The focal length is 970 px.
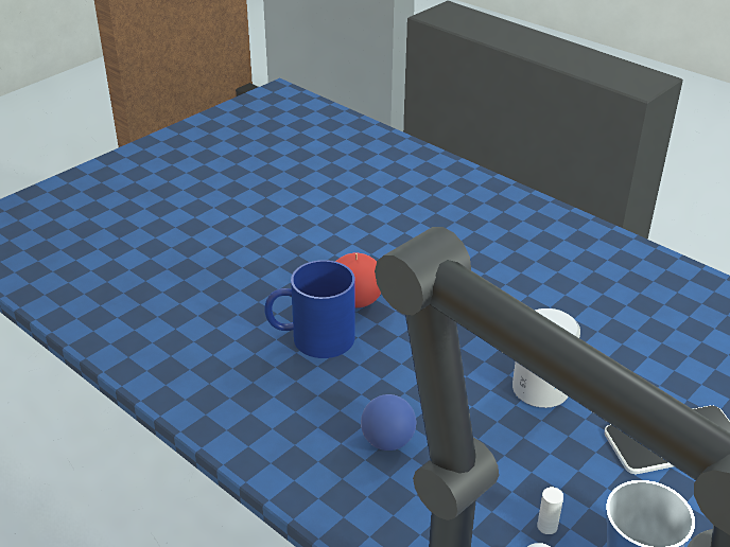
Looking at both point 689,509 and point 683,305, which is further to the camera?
point 683,305

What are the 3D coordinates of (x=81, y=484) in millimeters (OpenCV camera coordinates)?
(-676, 504, 2322)

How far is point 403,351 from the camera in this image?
131.4 cm

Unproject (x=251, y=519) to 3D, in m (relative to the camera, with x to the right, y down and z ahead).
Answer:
(-0.260, 0.569, 2.240)

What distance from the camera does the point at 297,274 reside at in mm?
1292

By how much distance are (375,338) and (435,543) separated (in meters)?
0.441

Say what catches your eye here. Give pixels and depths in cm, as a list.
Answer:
- cup (646, 525): 105.0 cm
- mug (319, 316): 125.8 cm
- cylinder (550, 510): 104.7 cm

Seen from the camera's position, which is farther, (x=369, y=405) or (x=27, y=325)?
(x=27, y=325)

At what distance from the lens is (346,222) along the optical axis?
61.64 inches

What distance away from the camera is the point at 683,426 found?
67.5 cm

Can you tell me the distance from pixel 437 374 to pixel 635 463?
43.8cm

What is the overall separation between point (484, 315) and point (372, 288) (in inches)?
23.92

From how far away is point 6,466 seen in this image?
93.17 inches

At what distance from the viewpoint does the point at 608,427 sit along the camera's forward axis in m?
1.190

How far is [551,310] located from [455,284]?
1.575ft

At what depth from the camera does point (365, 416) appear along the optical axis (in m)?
1.146

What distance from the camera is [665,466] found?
45.09 inches

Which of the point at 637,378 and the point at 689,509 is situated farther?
the point at 689,509
